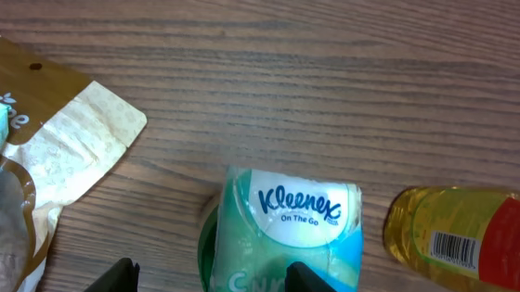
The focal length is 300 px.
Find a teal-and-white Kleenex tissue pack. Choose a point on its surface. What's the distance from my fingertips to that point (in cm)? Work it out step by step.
Where the fingertips would meet: at (219, 276), depth ≈ 9.5 cm
Teal-and-white Kleenex tissue pack: at (290, 219), depth ≈ 10.3 cm
Ahead = object depth − fingertip depth = 10.3 − 9.5 = 0.8 cm
Right of the fingertips ≈ 2.4 cm
Down from the fingertips ≈ -1.6 cm
Straight-line distance = √(ahead² + right² + down²) = √(0.8² + 2.4² + (-1.6)²) = 3.0 cm
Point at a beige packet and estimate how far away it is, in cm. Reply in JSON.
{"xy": [77, 125], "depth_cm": 18.0}
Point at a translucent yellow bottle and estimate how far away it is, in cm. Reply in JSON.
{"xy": [452, 225], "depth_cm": 16.7}
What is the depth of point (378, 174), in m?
0.223
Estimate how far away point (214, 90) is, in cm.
21.6
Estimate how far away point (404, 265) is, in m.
0.211
